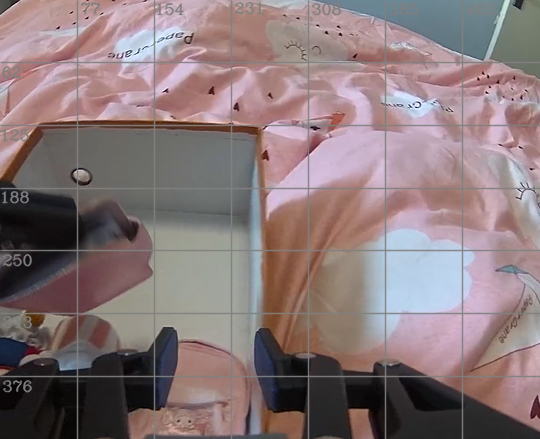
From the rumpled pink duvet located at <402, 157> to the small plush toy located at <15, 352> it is 0.412 meters.
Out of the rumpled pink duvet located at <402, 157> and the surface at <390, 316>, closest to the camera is the surface at <390, 316>.
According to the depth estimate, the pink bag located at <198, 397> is 0.238 meters from the camera.
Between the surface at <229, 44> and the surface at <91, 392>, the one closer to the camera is the surface at <91, 392>.
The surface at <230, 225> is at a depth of 0.414 meters.
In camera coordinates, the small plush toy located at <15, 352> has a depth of 0.222 meters.
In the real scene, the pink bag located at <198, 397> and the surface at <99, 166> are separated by 0.250 meters, point to point.
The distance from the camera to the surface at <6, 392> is 0.063 meters.
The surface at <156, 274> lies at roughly 0.358 meters from the camera.
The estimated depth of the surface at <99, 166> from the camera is 0.361 meters.
